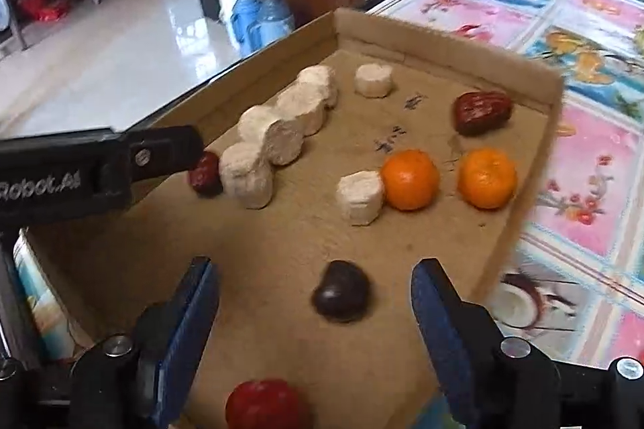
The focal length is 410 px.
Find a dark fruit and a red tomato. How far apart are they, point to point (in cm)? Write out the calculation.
Dark fruit: at (343, 291), depth: about 16.4 cm
Red tomato: at (266, 416), depth: about 12.4 cm
Gap in the image plane: about 4.6 cm
Depth gap = 16.4 - 12.4 = 4.0 cm
Total distance = sqrt(gap in the image plane^2 + depth gap^2) = sqrt(4.6^2 + 4.0^2) = 6.1 cm
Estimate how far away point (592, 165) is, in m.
0.227
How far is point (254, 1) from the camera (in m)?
1.622
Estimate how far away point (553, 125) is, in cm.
22.0
